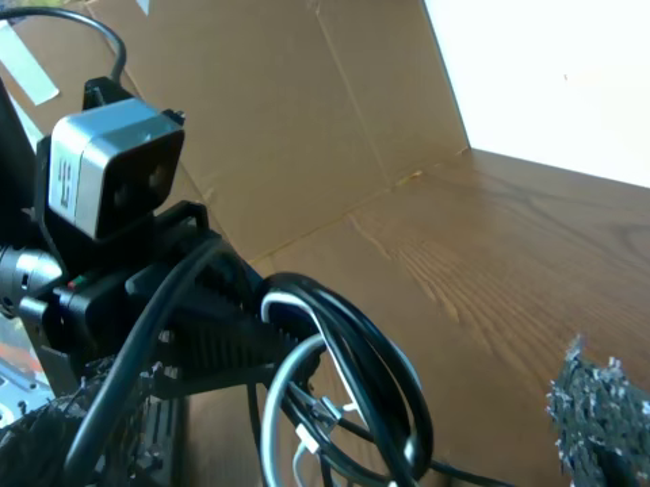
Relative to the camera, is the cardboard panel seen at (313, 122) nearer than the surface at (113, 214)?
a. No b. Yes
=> a
